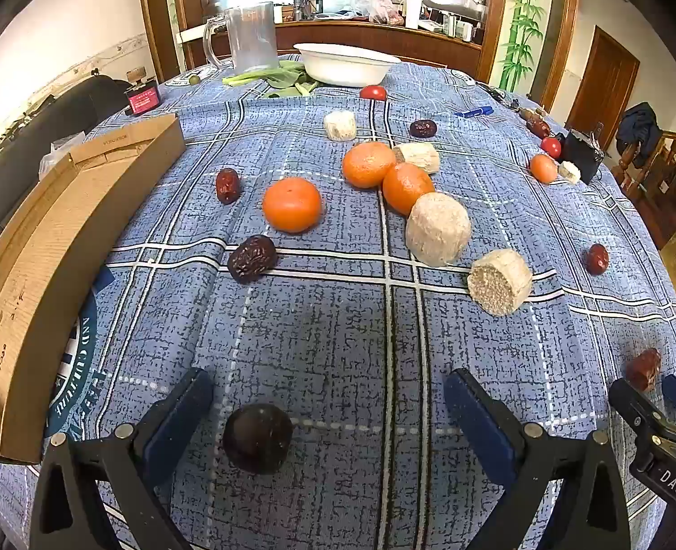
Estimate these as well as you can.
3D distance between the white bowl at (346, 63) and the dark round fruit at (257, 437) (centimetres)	38
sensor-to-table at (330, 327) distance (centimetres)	12
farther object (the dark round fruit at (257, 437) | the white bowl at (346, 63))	white bowl
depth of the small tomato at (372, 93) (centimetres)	27
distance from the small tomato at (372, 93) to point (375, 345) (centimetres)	29
